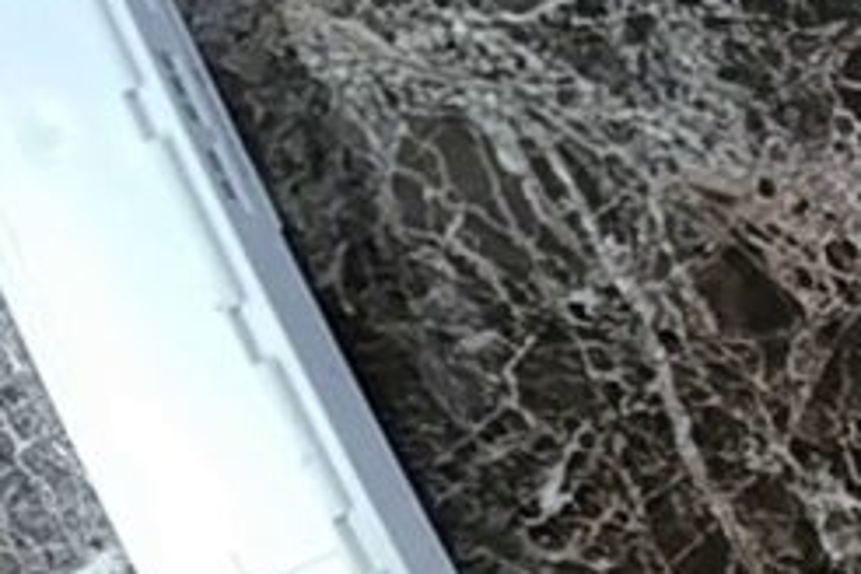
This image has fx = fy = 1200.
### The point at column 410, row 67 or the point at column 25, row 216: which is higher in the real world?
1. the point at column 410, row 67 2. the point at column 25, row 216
2

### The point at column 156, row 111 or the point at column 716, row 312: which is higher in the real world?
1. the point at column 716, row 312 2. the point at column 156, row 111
2

